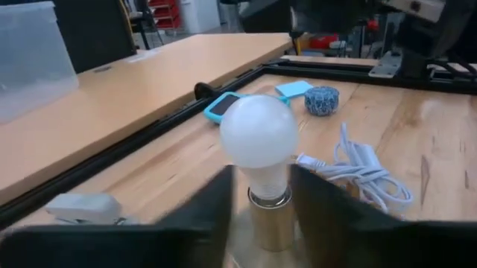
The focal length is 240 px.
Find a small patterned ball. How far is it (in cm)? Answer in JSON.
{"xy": [322, 96], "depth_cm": 44.0}
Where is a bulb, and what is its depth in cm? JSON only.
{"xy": [258, 129], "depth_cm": 14.5}
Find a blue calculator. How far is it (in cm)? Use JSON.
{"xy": [216, 109], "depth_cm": 49.4}
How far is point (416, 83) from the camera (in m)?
0.488
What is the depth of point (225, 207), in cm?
8.0
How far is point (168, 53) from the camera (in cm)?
113.5
